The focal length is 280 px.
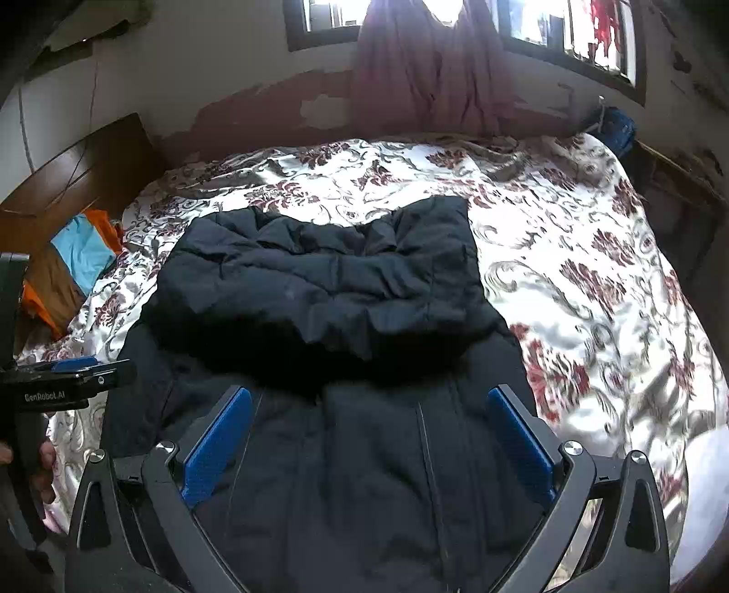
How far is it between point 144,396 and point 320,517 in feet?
0.85

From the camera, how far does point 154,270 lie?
56.8 centimetres

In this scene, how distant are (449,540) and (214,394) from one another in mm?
277

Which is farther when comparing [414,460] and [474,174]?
[474,174]

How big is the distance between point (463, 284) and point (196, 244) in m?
0.38

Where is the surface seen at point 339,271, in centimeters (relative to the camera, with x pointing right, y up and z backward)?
(-3.7, 4.5, -35.6)

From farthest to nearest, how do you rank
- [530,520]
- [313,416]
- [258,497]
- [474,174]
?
1. [474,174]
2. [313,416]
3. [258,497]
4. [530,520]

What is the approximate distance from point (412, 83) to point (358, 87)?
0.694ft

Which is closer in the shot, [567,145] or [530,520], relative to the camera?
[530,520]

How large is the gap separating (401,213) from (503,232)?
18.1 centimetres

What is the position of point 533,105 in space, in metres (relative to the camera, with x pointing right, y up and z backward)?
(0.692, 0.842, -0.788)

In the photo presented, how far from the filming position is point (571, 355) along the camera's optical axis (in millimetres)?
273

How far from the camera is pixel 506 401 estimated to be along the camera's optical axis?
0.10 meters

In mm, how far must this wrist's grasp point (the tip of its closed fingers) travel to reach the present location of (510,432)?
68

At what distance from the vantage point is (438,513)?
0.18 m

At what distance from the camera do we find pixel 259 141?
1.03m

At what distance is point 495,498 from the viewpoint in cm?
18.1

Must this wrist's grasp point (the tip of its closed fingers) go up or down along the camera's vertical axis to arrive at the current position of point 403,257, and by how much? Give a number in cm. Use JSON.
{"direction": "up", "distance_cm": 10.1}

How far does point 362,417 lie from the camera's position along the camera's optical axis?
0.26 metres

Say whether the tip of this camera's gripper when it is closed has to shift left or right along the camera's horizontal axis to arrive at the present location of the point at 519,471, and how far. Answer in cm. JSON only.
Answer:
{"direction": "right", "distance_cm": 5.3}

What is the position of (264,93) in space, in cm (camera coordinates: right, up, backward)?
(-43.9, 90.2, -86.7)

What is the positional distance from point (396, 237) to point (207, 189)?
832mm

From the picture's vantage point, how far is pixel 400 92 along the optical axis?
2.734 ft

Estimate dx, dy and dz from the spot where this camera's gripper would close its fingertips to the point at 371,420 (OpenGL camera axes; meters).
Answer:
(0.002, -0.075, -0.128)

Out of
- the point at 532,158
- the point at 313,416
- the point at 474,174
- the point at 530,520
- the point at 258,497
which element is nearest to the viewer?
the point at 530,520

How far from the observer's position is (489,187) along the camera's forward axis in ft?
1.78

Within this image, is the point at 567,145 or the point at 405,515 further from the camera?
the point at 567,145
